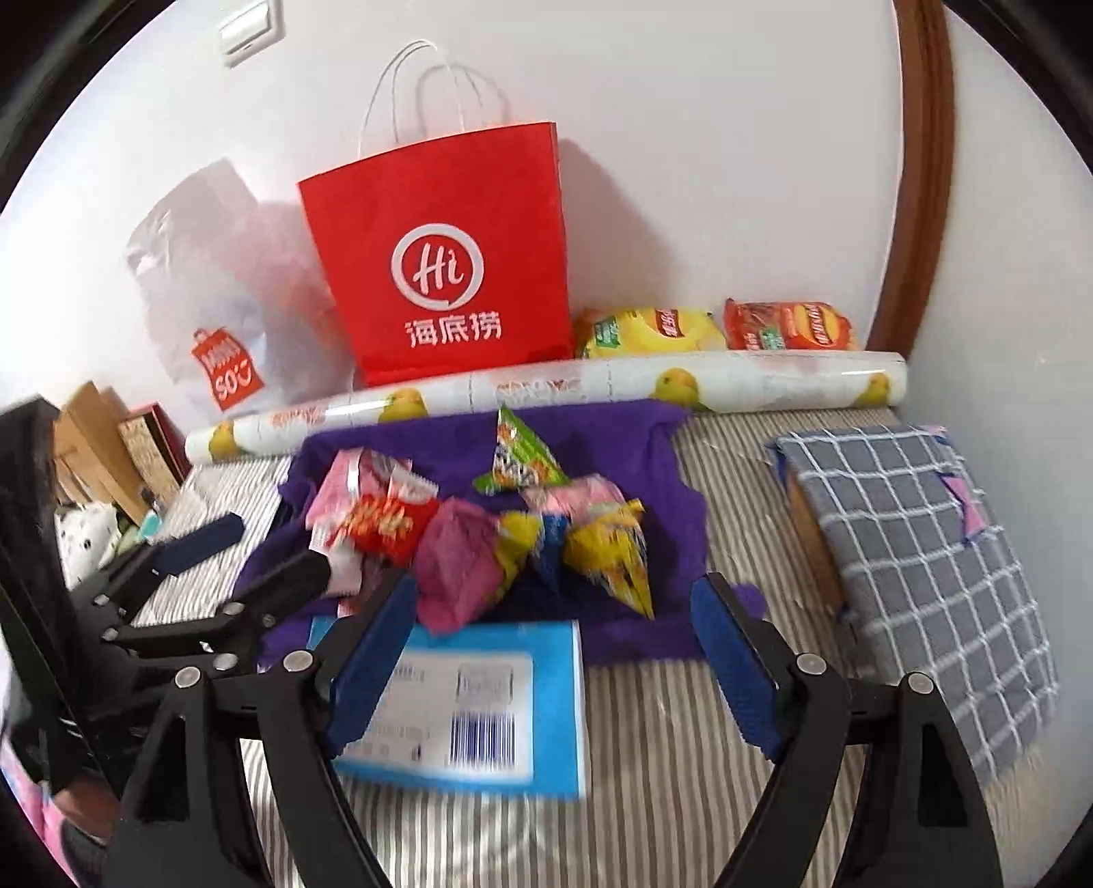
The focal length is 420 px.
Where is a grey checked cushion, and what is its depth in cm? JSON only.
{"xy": [893, 529], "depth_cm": 24.5}
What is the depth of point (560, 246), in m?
0.326
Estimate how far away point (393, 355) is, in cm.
40.1
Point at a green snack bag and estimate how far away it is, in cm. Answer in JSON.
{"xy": [525, 460], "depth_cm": 30.3}
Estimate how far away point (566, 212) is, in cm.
40.4
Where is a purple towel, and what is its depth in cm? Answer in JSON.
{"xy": [624, 442], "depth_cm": 34.9}
